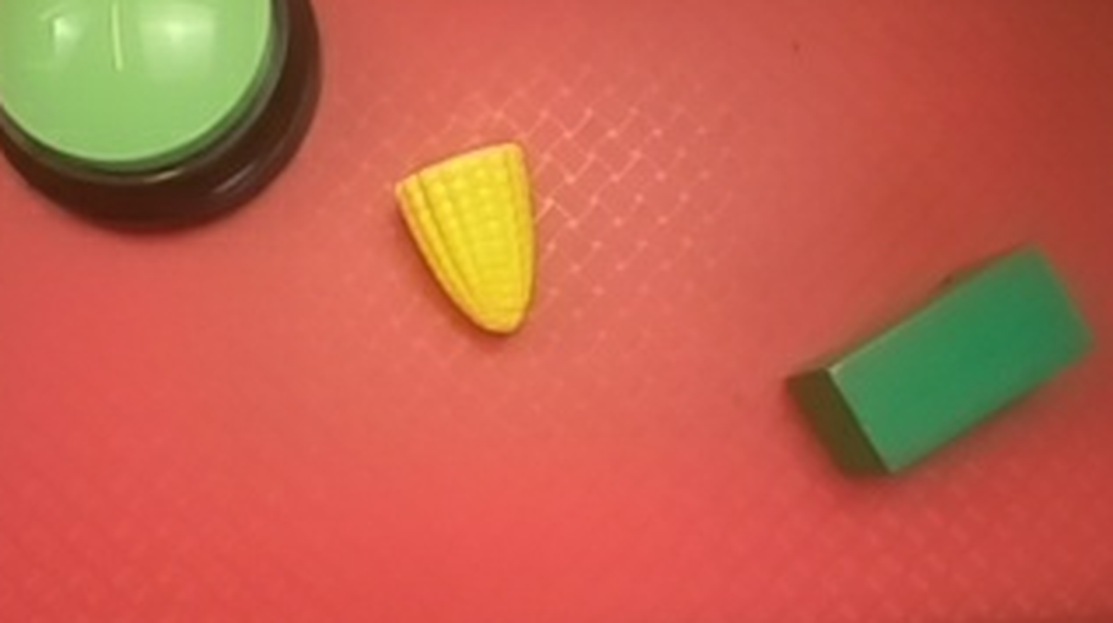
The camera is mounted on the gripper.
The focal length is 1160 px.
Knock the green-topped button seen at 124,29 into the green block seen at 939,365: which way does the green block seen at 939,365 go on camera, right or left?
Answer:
right
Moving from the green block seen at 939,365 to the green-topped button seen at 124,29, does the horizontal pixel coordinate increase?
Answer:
no
